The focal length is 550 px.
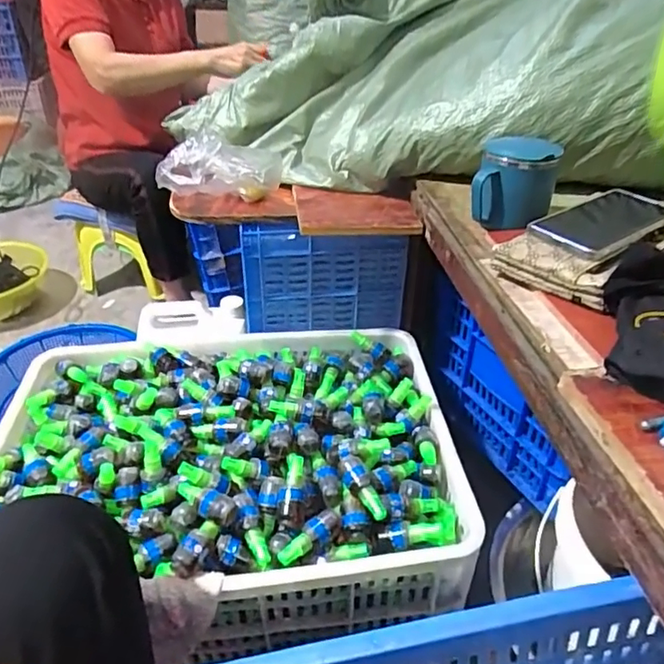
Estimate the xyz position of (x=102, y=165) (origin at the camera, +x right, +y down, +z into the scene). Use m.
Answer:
(-0.533, -0.386, 1.270)

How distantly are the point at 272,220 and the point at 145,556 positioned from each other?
0.497 meters

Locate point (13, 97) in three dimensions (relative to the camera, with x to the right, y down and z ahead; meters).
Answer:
(-1.359, -0.997, 2.315)

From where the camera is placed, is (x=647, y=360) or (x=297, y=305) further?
(x=297, y=305)

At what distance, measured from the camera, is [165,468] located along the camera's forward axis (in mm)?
654

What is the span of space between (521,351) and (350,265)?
419 millimetres

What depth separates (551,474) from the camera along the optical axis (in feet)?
2.698

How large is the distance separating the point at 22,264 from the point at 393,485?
1315 millimetres

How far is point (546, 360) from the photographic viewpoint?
19.52 inches

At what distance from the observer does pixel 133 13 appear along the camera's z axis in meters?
1.278

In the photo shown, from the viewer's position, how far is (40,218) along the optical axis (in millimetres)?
1907

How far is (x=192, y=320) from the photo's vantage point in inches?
39.47

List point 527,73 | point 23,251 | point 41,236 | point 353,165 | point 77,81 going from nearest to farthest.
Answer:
1. point 527,73
2. point 353,165
3. point 77,81
4. point 23,251
5. point 41,236

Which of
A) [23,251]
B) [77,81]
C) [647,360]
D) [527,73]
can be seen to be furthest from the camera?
[23,251]

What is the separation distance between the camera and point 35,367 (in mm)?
858

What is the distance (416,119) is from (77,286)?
1.217 meters

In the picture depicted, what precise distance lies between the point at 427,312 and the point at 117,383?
0.516 meters

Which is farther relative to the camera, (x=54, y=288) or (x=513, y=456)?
(x=54, y=288)

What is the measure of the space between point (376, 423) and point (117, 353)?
42.0 centimetres

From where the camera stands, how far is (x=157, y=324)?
98.9 cm

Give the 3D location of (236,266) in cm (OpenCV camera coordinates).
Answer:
(-21.8, -14.9, 124.9)

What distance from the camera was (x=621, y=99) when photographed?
688mm
